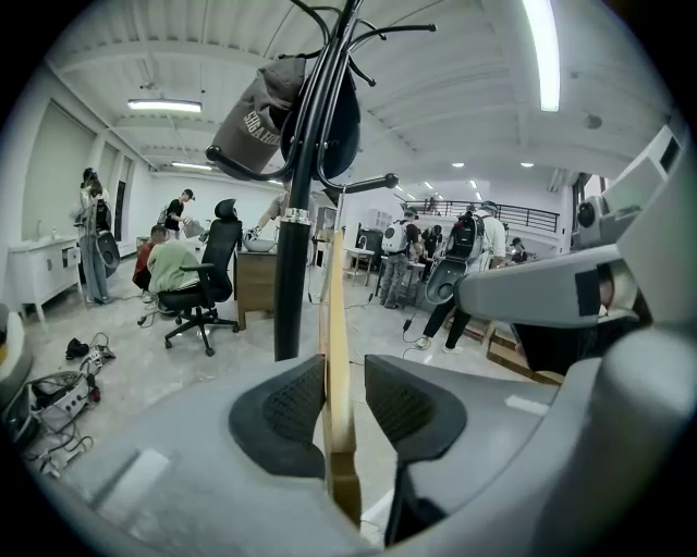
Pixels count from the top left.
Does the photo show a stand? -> yes
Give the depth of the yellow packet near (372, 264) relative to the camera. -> no yellow packet in this image
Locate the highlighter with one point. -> highlighter not found
